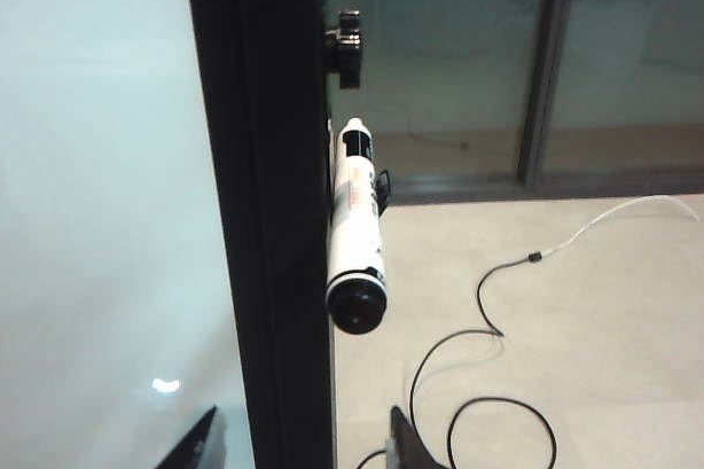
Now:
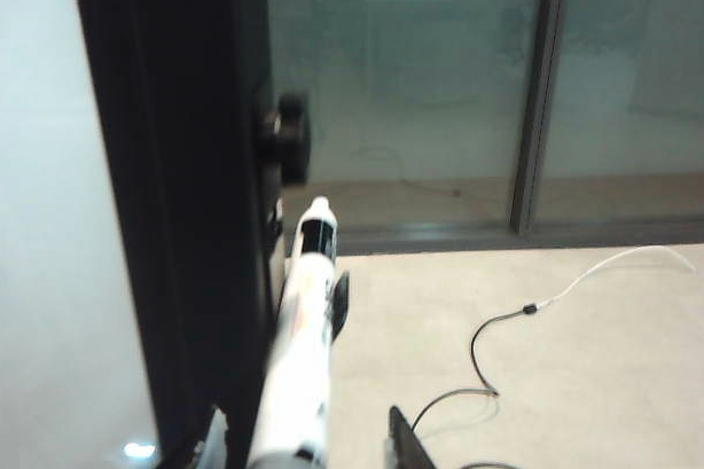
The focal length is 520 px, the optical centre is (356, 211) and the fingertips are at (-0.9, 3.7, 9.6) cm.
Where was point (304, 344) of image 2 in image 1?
[360, 213]
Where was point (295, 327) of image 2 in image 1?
[351, 202]
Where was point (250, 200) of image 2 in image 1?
[318, 97]
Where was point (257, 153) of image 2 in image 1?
[323, 60]
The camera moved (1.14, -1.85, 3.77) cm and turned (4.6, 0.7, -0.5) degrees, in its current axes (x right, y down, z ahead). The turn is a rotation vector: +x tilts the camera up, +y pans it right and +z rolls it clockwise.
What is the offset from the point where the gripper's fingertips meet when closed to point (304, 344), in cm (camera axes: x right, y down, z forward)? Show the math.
Match in image 1: (360, 213)
Lens distortion: small
With the camera's turn undone = (360, 213) rotated by (-4.6, -0.7, 0.5) degrees = (353, 255)
Disparity in y = 255 - 344 = -89 px
Pixels from centre = 255 - 211 = 44 px
Depth = (focal length * move down - pixels from centre * move ahead) / disparity = (520 * (-1.85) - 44 * 3.77) / (-89) = (-962 - 165.88) / (-89) = -1127.88 / (-89) = 12.7 cm
Right of the camera = (x - centre x) * depth / focal length = (304 - 356) * 12.7 / 520 = -1.3 cm
Down from the camera = (y - centre y) * depth / focal length = (344 - 211) * 12.7 / 520 = 3.2 cm
From the fingertips = (right, down, depth) - fingertips = (-1.3, 3.2, 12.7) - (-0.9, 3.7, 9.6) = (-0.4, -0.5, 3.1) cm
Between the fingers? no
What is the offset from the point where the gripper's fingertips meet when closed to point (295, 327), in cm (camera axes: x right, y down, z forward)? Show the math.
Match in image 1: (351, 202)
Lens distortion: small
With the camera's turn undone = (351, 202) rotated by (-4.6, -0.7, 0.5) degrees = (345, 244)
Disparity in y = 244 - 327 = -83 px
Pixels from centre = 244 - 211 = 33 px
Depth = (focal length * move down - pixels from centre * move ahead) / disparity = (520 * (-1.85) - 33 * 3.77) / (-83) = (-962 - 124.41) / (-83) = -1086.41 / (-83) = 13.1 cm
Right of the camera = (x - centre x) * depth / focal length = (295 - 356) * 13.1 / 520 = -1.5 cm
Down from the camera = (y - centre y) * depth / focal length = (327 - 211) * 13.1 / 520 = 2.9 cm
From the fingertips = (right, down, depth) - fingertips = (-1.5, 2.9, 13.1) - (-0.9, 3.7, 9.6) = (-0.6, -0.8, 3.5) cm
Between the fingers? no
